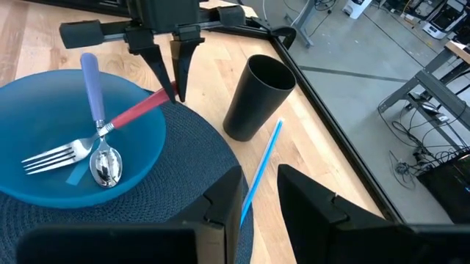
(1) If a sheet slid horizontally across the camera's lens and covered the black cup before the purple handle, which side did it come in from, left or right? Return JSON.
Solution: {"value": "right"}
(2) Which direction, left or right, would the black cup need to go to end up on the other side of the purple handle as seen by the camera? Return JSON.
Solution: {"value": "left"}
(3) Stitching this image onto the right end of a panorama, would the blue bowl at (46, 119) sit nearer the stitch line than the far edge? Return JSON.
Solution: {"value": "yes"}
